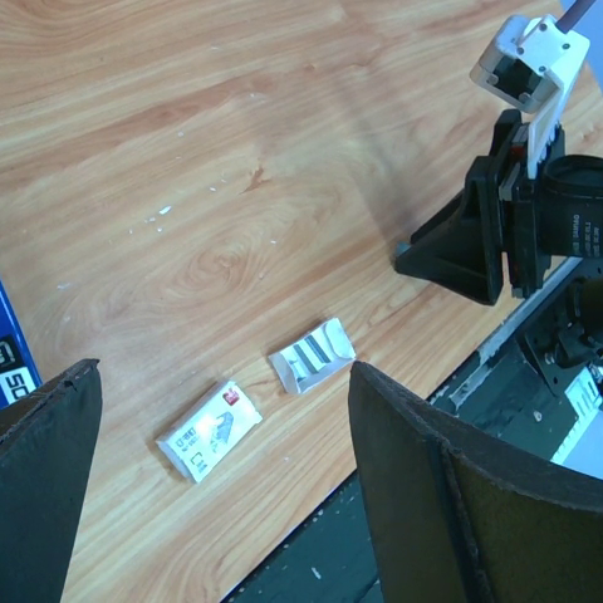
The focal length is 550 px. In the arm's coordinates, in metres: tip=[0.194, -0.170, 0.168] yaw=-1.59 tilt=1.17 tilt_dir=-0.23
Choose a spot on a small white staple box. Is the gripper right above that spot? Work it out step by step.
Small white staple box: pixel (209, 430)
Where the gripper would land: (88, 400)
Offset right in the picture ≈ 0.064 m
Offset up in the picture ≈ -0.015 m
Picture right, in the arm's axes = (cos(yaw), sin(yaw)) = (cos(-1.59), sin(-1.59)) = (-0.019, -1.000)
Picture up, in the arm's axes = (-sin(yaw), cos(yaw)) = (1.000, -0.019)
Move = offset right × picture right + offset up × picture up = 0.064 × (-0.019, -1.000) + (-0.015) × (1.000, -0.019) = (-0.016, -0.064) m
New position = tip + move = (0.194, -0.170) + (-0.016, -0.064) = (0.178, -0.234) m
Length of the move = √((-0.016)² + (-0.064)²) = 0.066 m
Lined up (within 0.02 m)? 0.066 ≥ 0.02, so no
